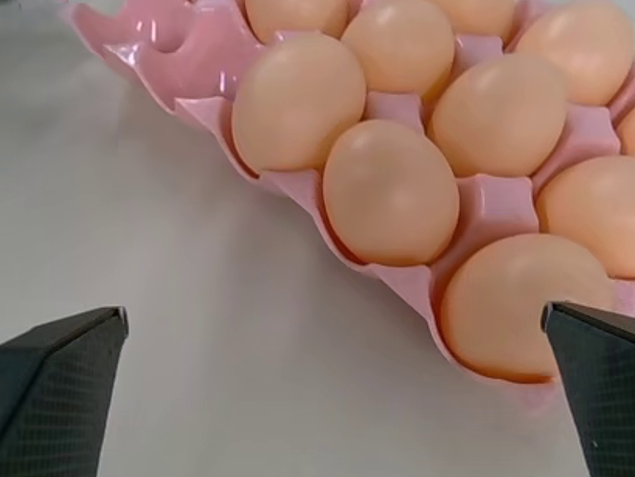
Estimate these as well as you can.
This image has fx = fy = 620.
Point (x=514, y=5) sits 22.8 cm from the camera.
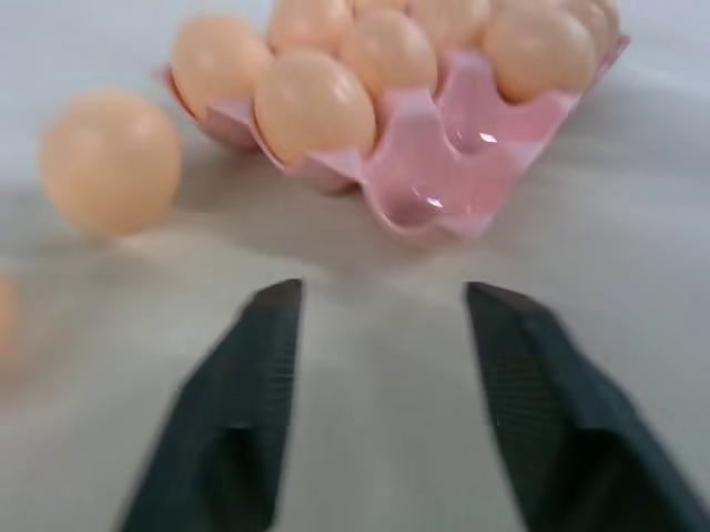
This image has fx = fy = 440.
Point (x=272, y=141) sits 15.4 cm from the camera.
